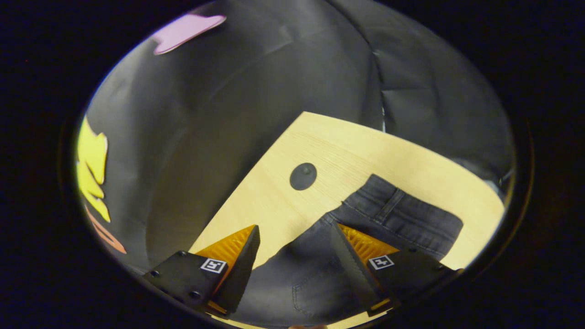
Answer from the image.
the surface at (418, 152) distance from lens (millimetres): 152
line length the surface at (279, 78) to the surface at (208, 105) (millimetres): 178
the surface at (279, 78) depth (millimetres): 287
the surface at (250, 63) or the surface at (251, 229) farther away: surface at (250, 63)
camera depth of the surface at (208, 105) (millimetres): 228
